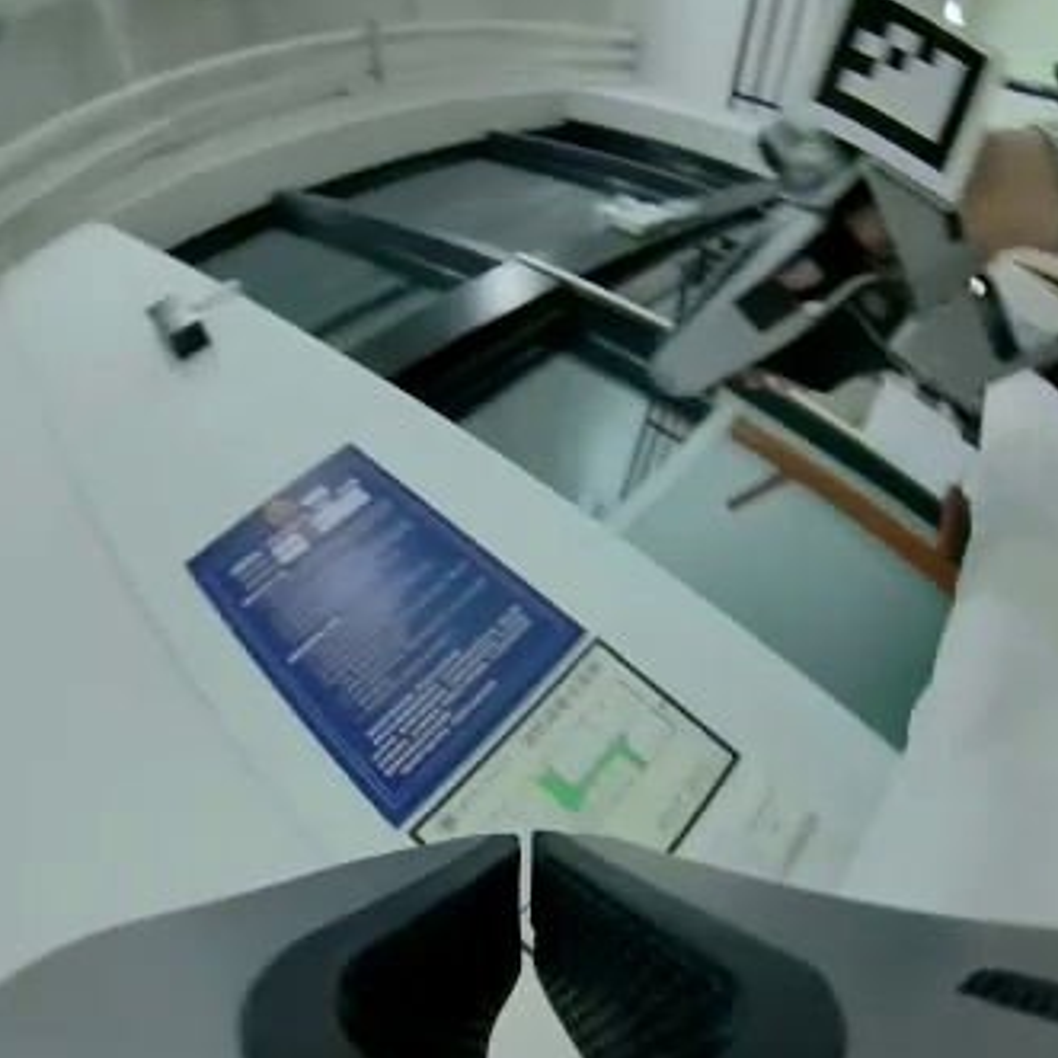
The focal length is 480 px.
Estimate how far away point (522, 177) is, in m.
2.589
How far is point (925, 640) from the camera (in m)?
0.998
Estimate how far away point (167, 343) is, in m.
0.782
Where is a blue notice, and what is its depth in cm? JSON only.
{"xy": [404, 644], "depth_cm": 54.6}
